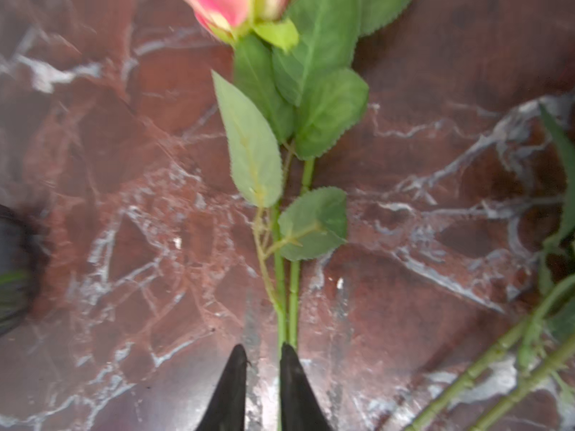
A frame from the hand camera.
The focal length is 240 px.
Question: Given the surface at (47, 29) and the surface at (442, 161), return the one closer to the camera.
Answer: the surface at (442, 161)

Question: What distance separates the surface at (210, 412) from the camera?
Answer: about 0.063 m

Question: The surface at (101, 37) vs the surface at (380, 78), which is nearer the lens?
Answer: the surface at (380, 78)

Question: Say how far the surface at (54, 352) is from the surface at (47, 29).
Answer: about 0.233 m

